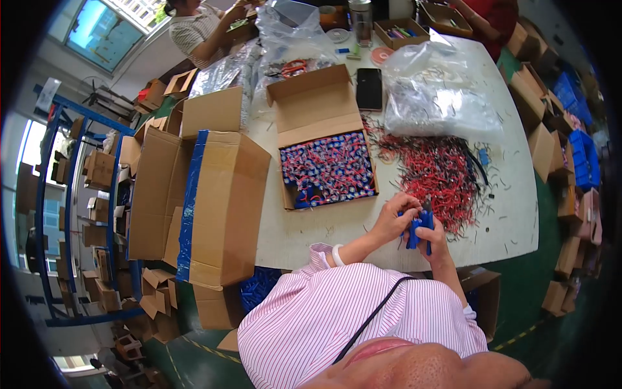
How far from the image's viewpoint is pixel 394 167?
1.529 ft

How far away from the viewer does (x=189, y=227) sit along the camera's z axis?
379mm

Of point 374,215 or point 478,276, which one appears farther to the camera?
point 478,276

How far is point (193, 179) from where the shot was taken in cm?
39.3

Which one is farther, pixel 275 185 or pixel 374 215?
pixel 275 185

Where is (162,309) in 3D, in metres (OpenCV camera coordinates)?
(-1.503, 1.174, 1.338)

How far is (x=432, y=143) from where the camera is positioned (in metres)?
0.44

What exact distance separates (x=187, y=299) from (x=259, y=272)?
4.910 ft

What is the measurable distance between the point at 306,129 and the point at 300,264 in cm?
34.1

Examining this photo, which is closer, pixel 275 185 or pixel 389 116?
pixel 389 116

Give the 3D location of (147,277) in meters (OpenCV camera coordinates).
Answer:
(-1.782, 0.919, 1.481)

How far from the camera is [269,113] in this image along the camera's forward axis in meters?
0.59

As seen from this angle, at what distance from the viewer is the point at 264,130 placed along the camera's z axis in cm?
58.3

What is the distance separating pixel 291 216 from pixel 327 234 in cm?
10.4

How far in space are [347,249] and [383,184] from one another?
0.614 feet

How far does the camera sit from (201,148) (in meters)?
0.40

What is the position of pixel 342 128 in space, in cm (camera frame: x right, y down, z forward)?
(7.4, -15.4, 45.5)

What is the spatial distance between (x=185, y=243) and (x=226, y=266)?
109 millimetres

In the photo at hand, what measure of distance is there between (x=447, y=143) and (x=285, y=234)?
492 mm

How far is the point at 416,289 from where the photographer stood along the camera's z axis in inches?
9.91

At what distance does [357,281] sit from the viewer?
29.9 centimetres
